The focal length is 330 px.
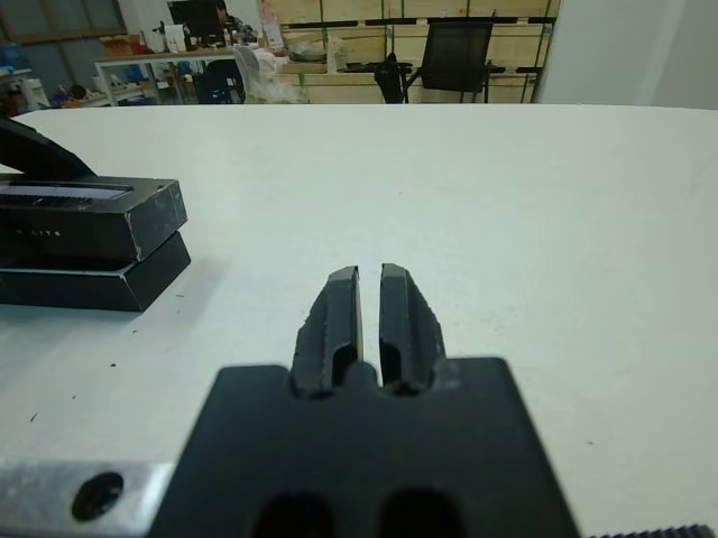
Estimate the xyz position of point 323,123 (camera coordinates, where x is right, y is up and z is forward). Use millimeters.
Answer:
(-71, 247, 502)

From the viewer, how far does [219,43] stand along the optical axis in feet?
11.548

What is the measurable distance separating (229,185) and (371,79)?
101.38 inches

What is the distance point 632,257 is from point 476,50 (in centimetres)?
243.9

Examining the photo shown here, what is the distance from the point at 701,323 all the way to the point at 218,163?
16.43 inches

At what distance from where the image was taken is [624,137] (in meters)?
0.402

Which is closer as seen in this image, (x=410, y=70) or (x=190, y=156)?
(x=190, y=156)

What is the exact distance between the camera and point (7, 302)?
6.96 inches

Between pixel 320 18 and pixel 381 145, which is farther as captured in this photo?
pixel 320 18

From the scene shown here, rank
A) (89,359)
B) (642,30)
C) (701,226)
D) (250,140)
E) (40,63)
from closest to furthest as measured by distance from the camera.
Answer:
(89,359)
(701,226)
(250,140)
(642,30)
(40,63)

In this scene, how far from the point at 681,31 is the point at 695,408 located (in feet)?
9.233

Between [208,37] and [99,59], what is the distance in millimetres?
1062

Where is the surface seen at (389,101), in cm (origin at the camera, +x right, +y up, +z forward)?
(12.4, 122.1, 218.0)

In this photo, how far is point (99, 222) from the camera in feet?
0.502

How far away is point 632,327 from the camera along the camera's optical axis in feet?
0.510

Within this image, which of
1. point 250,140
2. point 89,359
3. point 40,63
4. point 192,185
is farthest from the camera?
point 40,63

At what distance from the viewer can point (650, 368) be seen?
13.7 cm

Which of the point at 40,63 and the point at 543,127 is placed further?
the point at 40,63

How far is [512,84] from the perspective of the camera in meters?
2.353

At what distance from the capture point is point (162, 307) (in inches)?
6.87

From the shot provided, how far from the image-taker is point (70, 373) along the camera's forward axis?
5.53 inches

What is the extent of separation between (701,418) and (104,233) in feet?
0.855

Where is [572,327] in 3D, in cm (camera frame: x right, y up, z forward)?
(9.5, -1.9, 15.6)
